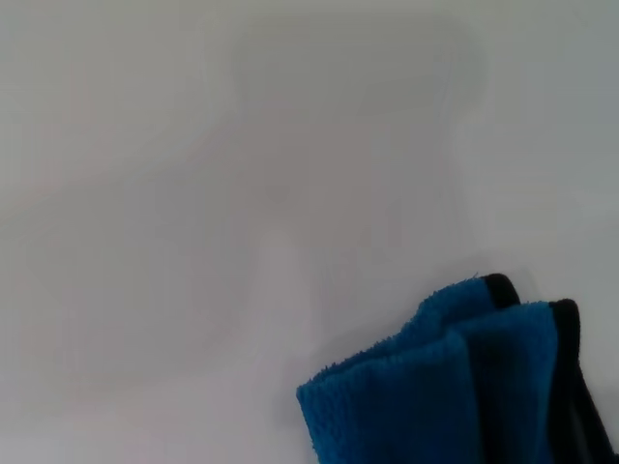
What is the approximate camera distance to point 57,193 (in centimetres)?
21.5

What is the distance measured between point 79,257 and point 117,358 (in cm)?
3.9

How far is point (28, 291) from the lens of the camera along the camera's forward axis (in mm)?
209

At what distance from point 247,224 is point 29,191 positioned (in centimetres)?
7.9

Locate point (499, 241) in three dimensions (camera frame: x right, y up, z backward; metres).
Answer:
(0.071, -0.003, -0.227)

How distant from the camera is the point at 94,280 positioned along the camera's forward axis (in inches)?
8.28

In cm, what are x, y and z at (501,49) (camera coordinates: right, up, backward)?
(7.9, 7.8, -25.1)

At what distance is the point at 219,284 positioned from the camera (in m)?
0.214

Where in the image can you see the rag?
(456, 387)

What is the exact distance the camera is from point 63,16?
23.0 centimetres

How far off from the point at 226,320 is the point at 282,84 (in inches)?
3.77

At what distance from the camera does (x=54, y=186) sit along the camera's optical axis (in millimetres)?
216

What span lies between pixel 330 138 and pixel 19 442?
153mm

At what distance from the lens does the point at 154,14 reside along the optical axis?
0.233 m

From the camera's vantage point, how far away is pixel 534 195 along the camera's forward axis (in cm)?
23.4
